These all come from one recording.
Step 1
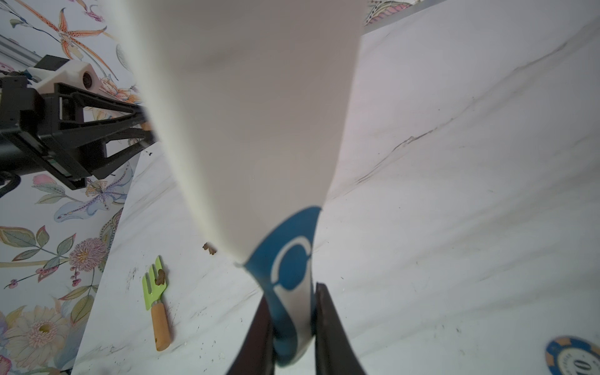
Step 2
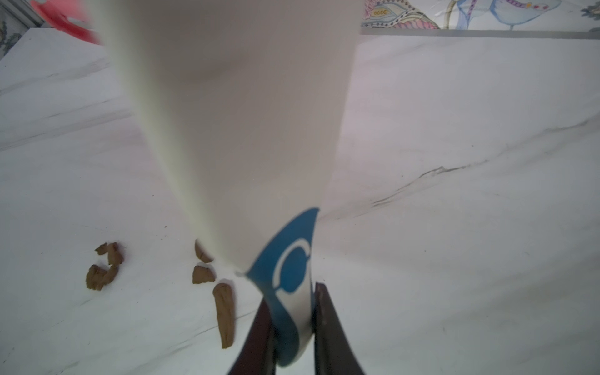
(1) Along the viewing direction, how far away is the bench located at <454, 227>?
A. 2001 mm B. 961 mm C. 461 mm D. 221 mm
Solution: D
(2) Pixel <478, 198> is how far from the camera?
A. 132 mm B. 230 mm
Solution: B
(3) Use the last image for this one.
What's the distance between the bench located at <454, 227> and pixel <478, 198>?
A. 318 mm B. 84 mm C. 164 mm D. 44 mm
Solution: D
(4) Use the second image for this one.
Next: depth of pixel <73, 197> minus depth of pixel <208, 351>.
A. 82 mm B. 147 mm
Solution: A
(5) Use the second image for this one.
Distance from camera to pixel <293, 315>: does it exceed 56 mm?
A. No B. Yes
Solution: B
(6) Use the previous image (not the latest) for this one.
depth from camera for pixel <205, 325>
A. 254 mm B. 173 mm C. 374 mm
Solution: C
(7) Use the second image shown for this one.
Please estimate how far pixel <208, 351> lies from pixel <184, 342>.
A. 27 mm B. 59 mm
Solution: A
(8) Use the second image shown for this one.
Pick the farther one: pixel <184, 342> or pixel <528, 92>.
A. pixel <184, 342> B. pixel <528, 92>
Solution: B
